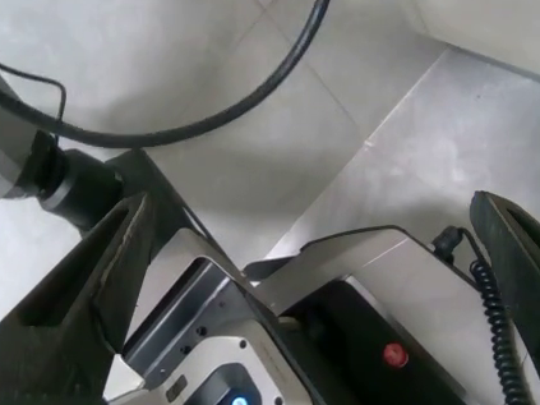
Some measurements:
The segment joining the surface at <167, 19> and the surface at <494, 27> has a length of 49.6 centimetres.
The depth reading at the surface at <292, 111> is 80.8 centimetres.
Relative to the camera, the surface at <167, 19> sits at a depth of 61.3 centimetres.
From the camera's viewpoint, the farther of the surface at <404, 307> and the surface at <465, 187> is the surface at <465, 187>.
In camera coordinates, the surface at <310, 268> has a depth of 69.2 centimetres.
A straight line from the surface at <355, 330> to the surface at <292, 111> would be 41.9 centimetres long.
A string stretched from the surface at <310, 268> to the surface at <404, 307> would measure 15.9 centimetres.
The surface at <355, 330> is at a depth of 64.6 centimetres.
